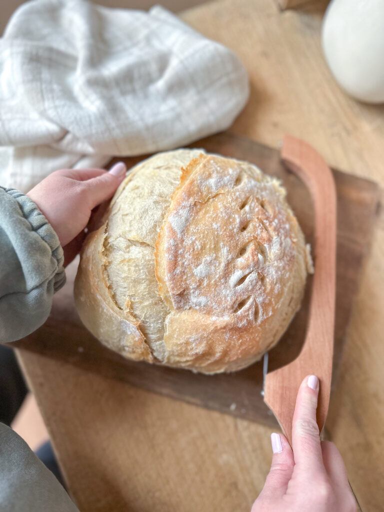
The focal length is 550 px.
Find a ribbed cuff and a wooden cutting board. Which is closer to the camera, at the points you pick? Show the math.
Ribbed cuff: pixel (42, 232), depth ≈ 42.8 cm
Wooden cutting board: pixel (290, 345), depth ≈ 56.8 cm
Comparison: 42.8 < 56.8
Closer: ribbed cuff
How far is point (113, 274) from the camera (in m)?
0.473
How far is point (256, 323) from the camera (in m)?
0.470
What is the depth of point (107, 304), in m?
0.469
